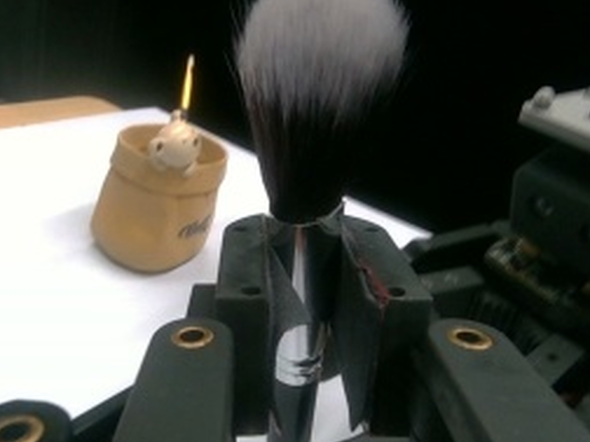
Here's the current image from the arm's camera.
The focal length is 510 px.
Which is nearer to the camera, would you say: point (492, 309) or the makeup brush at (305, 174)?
makeup brush at (305, 174)
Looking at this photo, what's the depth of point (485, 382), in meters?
0.064
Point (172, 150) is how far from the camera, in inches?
11.1
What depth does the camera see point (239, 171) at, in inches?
21.1
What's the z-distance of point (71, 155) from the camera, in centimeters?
44.7
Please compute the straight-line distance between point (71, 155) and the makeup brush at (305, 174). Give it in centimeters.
42.1
